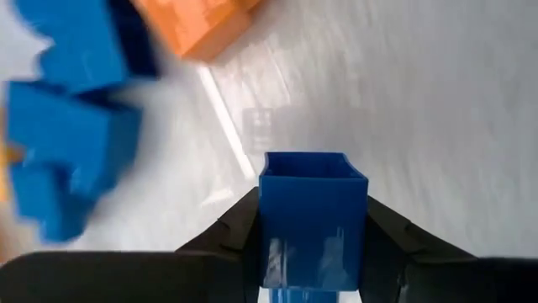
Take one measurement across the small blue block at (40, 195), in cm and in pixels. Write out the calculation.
Physical size ≈ 5.8 cm
Opposite edges: (15, 164), (74, 237)
Size in pixels = √((74 − 15)² + (237 − 164)²) = 94 px
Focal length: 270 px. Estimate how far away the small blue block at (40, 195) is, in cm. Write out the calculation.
Distance = focal length × physical size / size in pixels = 270 × 5.8 / 94 = 16.7 cm
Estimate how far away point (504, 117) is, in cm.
14.4
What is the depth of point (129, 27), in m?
0.14
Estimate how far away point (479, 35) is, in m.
0.14
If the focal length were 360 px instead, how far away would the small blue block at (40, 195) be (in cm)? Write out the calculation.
Distance = focal length × physical size / size in pixels = 360 × 5.8 / 94 = 22.2 cm
